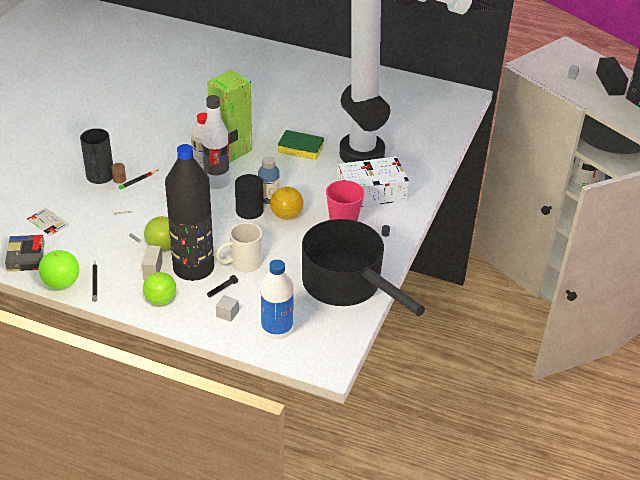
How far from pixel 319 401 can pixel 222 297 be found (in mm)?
871

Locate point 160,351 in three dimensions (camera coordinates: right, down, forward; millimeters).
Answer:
(-469, 328, 2885)

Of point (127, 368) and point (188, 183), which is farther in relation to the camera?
point (188, 183)

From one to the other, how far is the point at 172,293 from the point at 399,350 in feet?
3.597

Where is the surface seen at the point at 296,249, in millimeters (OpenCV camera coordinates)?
(-52, 21, 2151)

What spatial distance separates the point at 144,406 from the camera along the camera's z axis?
151.1 cm

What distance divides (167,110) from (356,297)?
2.754 feet

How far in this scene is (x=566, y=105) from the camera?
267.2 centimetres

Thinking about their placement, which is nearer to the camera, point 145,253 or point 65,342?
point 65,342

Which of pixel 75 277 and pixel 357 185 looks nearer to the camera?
pixel 75 277

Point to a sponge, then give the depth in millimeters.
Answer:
[300,144], 2400 millimeters

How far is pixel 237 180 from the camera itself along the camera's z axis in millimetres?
2198

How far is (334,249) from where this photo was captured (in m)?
2.135

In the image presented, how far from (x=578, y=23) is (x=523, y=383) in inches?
87.27

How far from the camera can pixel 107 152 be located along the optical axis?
2263mm

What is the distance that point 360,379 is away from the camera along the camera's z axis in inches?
111.31

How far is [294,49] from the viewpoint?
2.791 meters

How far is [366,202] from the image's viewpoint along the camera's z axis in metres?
2.262

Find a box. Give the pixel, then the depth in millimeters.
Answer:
[377, 179], 2248 millimeters
